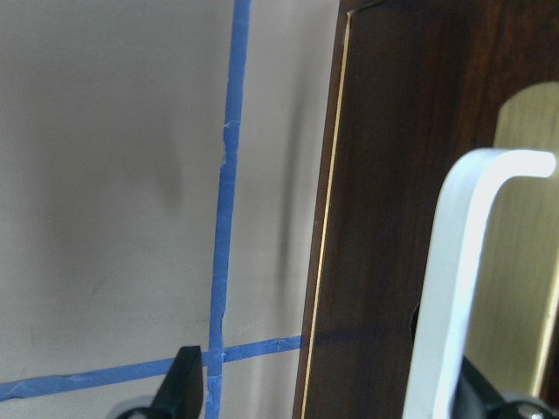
Prompt: Pixel (202, 285) closer than pixel (404, 73)? Reply YES or NO.
Response: NO.

Prompt: Pixel (100, 267) closer than pixel (493, 398)? Reply YES or NO.
Response: NO.

Prompt: Pixel (316, 143) closer than pixel (529, 136)? Reply YES or NO.
Response: NO.

Prompt: How far is pixel (202, 285) from the drawer located at (376, 219) (mm)?
Response: 111

Prompt: depth from camera for the drawer located at (376, 219)
Use mm.
Response: 223

